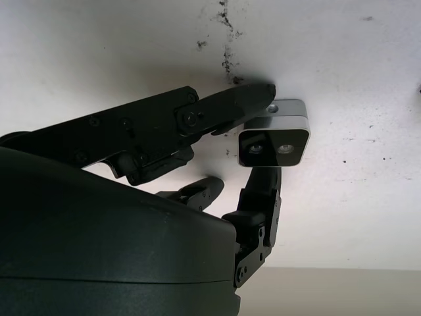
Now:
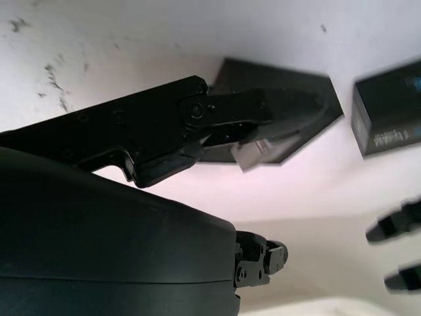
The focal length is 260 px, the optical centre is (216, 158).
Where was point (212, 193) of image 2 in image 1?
[372, 223]
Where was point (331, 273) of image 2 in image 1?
out of view
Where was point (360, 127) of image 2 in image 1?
out of view
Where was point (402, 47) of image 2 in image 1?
out of view
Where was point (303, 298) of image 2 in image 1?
out of view
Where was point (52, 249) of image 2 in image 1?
on the gripper
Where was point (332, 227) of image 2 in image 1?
out of view
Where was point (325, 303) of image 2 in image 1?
out of view
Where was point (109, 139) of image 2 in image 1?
on the gripper
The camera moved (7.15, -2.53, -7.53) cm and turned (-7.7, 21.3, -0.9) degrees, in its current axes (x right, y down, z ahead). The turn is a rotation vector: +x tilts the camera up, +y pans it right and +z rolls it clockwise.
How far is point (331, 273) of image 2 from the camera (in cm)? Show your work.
Same point in image 1: out of view, so can't triangulate
Estimated depth ≈ 102.8 cm
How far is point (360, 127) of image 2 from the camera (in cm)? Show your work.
Same point in image 1: out of view, so can't triangulate
Estimated depth ≈ 23.1 cm
